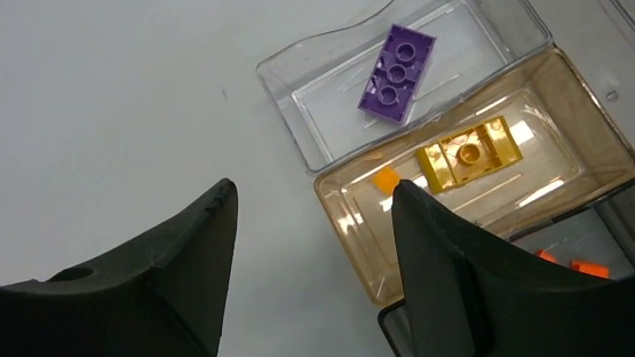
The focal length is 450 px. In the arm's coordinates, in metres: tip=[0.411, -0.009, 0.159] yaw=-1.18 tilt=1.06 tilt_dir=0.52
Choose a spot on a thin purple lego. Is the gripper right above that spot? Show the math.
Thin purple lego: pixel (387, 97)
Where the gripper would land: (371, 203)
Error right in the picture ~ 0.016 m
Error up in the picture ~ 0.069 m
Picture right, in the arm's axes = (cos(yaw), sin(yaw)) = (cos(-1.18), sin(-1.18)) = (0.381, -0.925)
Picture up, in the arm's axes = (-sin(yaw), cos(yaw)) = (0.925, 0.381)
Move = error right * picture right + error up * picture up = 0.016 * (0.381, -0.925) + 0.069 * (0.925, 0.381) = (0.070, 0.011) m
Target = tip + move = (0.411, -0.009) + (0.070, 0.011) = (0.481, 0.002) m
Length of the move = sqrt(0.070**2 + 0.011**2) = 0.071 m
Lined up (within 0.02 m)? 0.071 >= 0.02, so no
